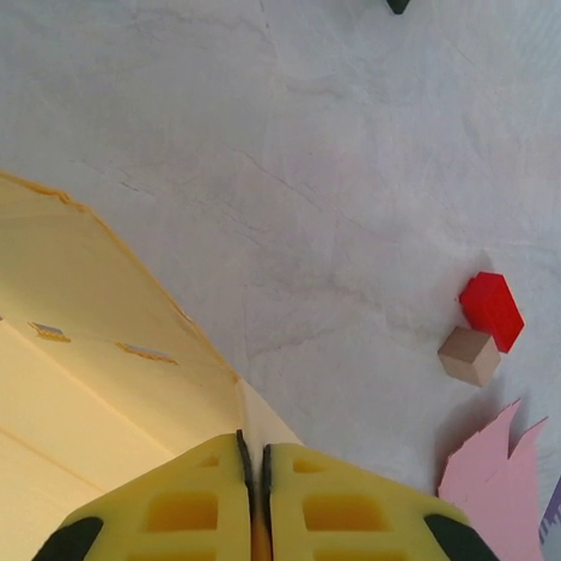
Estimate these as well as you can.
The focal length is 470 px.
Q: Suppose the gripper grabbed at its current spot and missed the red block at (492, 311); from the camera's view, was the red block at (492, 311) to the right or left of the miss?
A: right
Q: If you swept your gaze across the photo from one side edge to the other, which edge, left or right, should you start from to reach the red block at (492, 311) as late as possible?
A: left
